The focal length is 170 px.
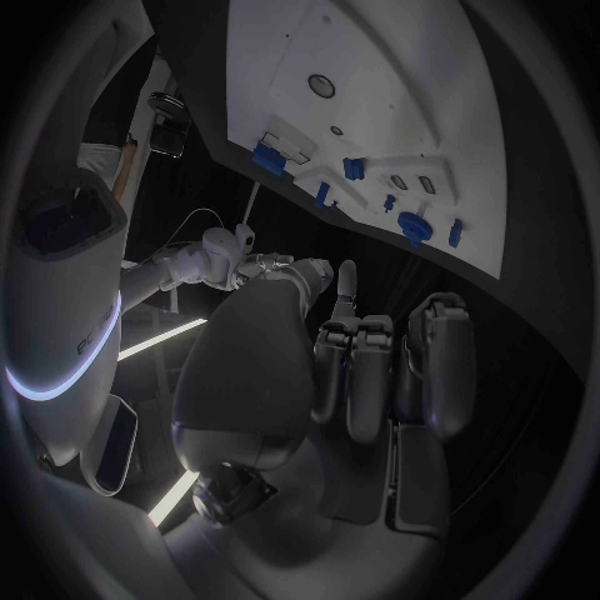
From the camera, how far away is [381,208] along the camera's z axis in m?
0.277

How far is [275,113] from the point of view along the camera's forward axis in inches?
6.08

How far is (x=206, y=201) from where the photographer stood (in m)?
1.098

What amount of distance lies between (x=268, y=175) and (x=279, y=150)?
29.8cm

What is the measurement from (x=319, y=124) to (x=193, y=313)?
1525 millimetres

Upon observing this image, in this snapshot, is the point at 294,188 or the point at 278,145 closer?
the point at 278,145

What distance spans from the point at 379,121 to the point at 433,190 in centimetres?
8.2

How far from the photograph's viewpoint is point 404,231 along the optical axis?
251mm

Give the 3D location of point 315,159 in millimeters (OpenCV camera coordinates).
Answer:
(21, -179, 236)

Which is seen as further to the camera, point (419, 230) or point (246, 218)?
point (246, 218)

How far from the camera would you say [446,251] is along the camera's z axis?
240mm

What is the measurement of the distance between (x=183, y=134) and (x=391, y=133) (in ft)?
4.646

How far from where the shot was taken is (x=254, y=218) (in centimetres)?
121.6

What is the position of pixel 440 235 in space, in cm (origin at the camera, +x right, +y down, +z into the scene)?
(22.2, -8.3, 21.3)

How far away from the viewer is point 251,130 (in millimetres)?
213

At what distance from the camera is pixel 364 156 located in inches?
5.97
